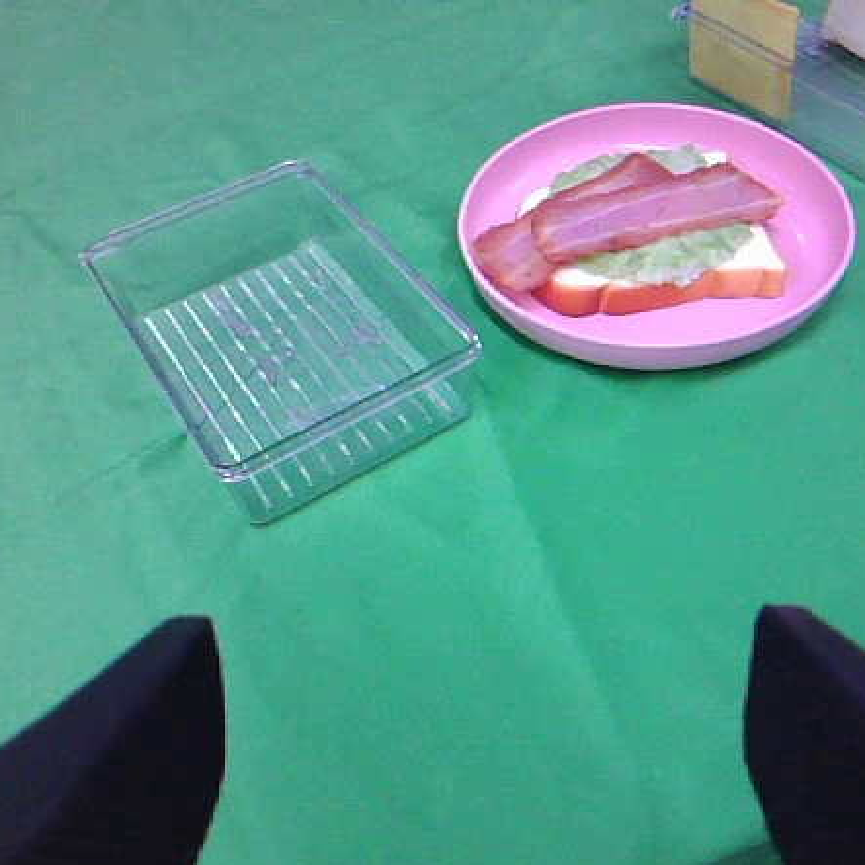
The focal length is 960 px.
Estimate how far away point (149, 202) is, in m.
0.61
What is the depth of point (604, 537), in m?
0.43
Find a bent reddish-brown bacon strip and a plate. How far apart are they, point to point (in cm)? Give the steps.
Bent reddish-brown bacon strip: pixel (711, 196), depth: about 52.7 cm
Plate: pixel (700, 332), depth: about 50.0 cm
Gap across the image: about 7.8 cm
Depth gap = 52.7 - 50.0 = 2.7 cm
Distance = sqrt(gap across the image^2 + depth gap^2) = sqrt(7.8^2 + 2.7^2) = 8.3 cm
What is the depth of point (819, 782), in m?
0.10
